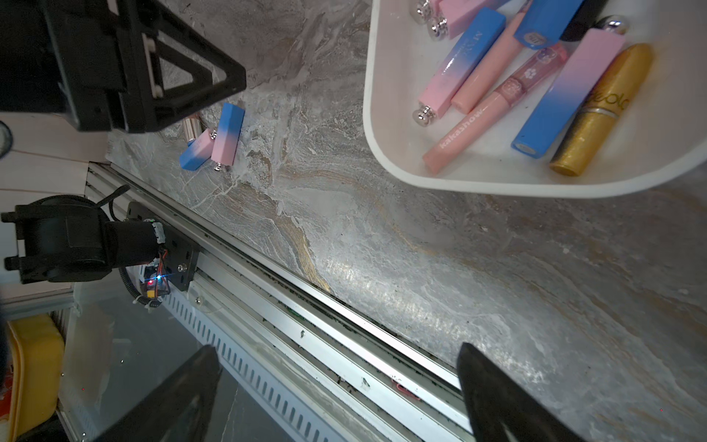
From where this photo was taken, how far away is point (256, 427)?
Along the camera's viewing axis, point (256, 427) is 29.7 centimeters out.
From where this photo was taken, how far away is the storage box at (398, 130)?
Along the camera's viewing axis, the storage box at (398, 130) is 21.1 centimeters out.
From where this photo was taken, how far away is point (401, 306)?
Along the camera's viewing axis, point (401, 306) is 22.2 centimeters out.
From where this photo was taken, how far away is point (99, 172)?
Along the camera's viewing axis, point (99, 172) is 51.6 centimeters out.
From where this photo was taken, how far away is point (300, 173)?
Along the camera's viewing axis, point (300, 173) is 27.6 centimeters out.
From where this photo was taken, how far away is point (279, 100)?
Along the camera's viewing axis, point (279, 100) is 29.2 centimeters out.
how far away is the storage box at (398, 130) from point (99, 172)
The vector from point (99, 172) to the storage box at (398, 130) has a length of 63.2 centimeters.
